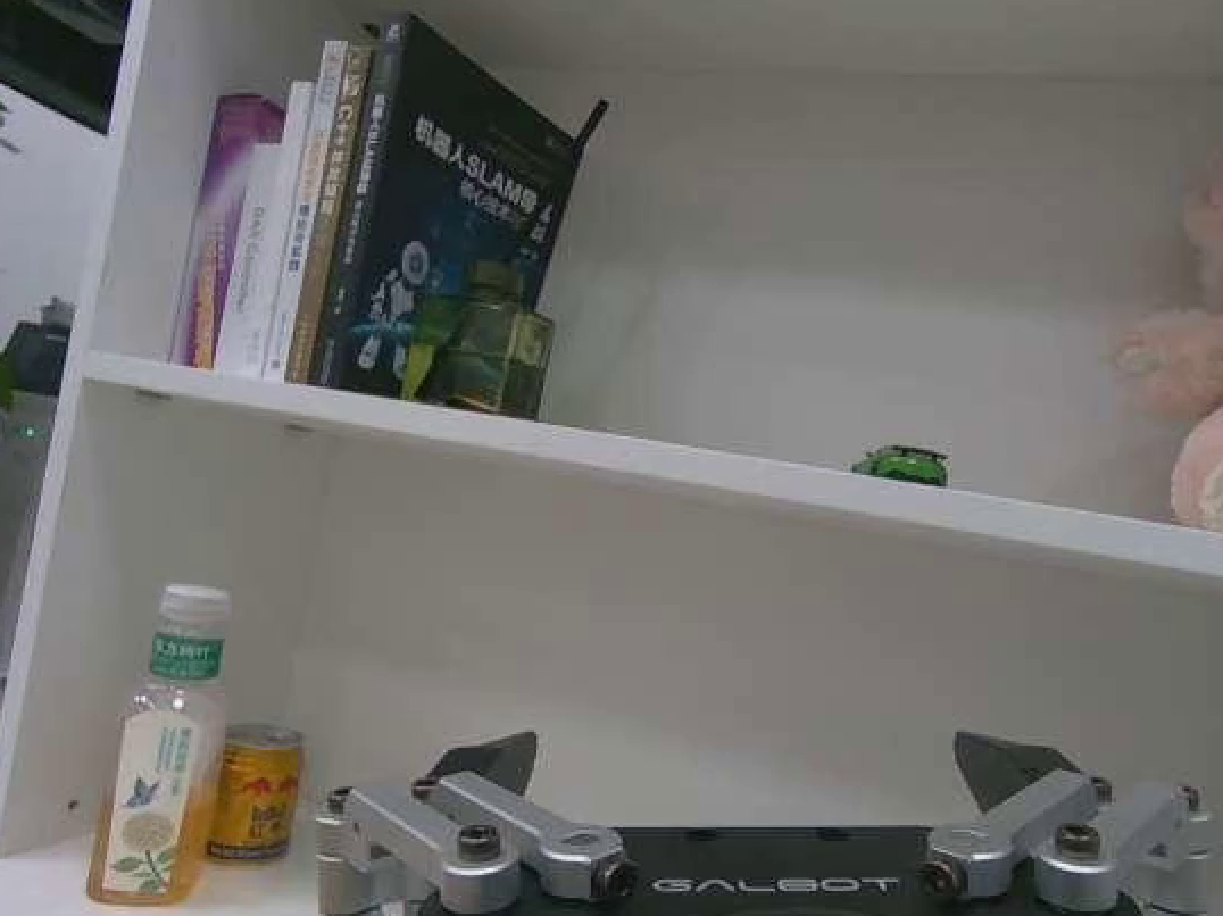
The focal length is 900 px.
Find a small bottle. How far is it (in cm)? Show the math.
Pixel: (155, 826)
Edge pixels: (138, 902), (204, 589)
Apparent size = √((204 - 138)² + (902 - 589)²) = 320 px
Actual size ≈ 20.3 cm
Depth = focal length × actual size / apparent size = 900 × 20.3 / 320 = 57.1 cm
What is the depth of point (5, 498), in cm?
249.0
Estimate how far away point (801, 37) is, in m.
0.64
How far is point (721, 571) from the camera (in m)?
0.69
